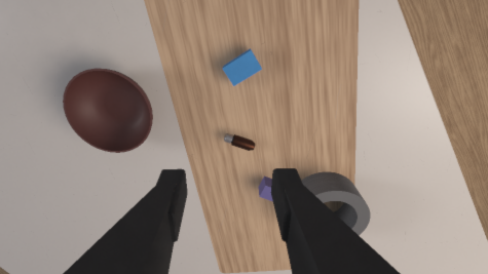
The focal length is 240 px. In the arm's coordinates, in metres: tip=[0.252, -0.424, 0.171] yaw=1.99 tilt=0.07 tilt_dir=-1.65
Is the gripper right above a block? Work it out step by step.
Block: pixel (241, 67)
Where the gripper would land: (238, 65)
Offset right in the image ≈ 0.005 m
Offset up in the image ≈ -0.001 m
Image right, in the arm's axes = (cos(yaw), sin(yaw)) = (cos(1.99), sin(1.99)) = (-0.407, 0.913)
Image up, in the arm's axes = (-sin(yaw), cos(yaw)) = (-0.913, -0.407)
Move = offset right · image right + offset up · image up = 0.005 · (-0.407, 0.913) + (-0.001) · (-0.913, -0.407) = (-0.001, 0.005) m
New position = tip + move = (0.252, -0.424) + (-0.001, 0.005) = (0.251, -0.419) m
Distance to move = √((-0.001)² + 0.005²) = 0.005 m
Lined up (within 0.02 m)? 0.005 < 0.02, so yes
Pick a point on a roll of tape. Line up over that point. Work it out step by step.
Roll of tape: pixel (343, 192)
Where the gripper would land: (238, 65)
Offset right in the image ≈ 0.160 m
Offset up in the image ≈ -0.185 m
Image right, in the arm's axes = (cos(yaw), sin(yaw)) = (cos(1.99), sin(1.99)) = (-0.407, 0.913)
Image up, in the arm's axes = (-sin(yaw), cos(yaw)) = (-0.913, -0.407)
Move = offset right · image right + offset up · image up = 0.160 · (-0.407, 0.913) + (-0.185) · (-0.913, -0.407) = (0.104, 0.221) m
New position = tip + move = (0.252, -0.424) + (0.104, 0.221) = (0.356, -0.203) m
Distance to move = √(0.104² + 0.221²) = 0.244 m
Lined up already (within 0.02 m)? 0.244 ≥ 0.02, so no
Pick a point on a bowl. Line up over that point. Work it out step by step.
Bowl: pixel (108, 110)
Where the gripper would land: (238, 65)
Offset right in the image ≈ -0.209 m
Offset up in the image ≈ -0.074 m
Image right, in the arm's axes = (cos(yaw), sin(yaw)) = (cos(1.99), sin(1.99)) = (-0.407, 0.913)
Image up, in the arm's axes = (-sin(yaw), cos(yaw)) = (-0.913, -0.407)
Move = offset right · image right + offset up · image up = -0.209 · (-0.407, 0.913) + (-0.074) · (-0.913, -0.407) = (0.153, -0.161) m
New position = tip + move = (0.252, -0.424) + (0.153, -0.161) = (0.405, -0.585) m
Distance to move = √(0.153² + (-0.161)²) = 0.222 m
Lined up already (within 0.02 m)? 0.222 ≥ 0.02, so no
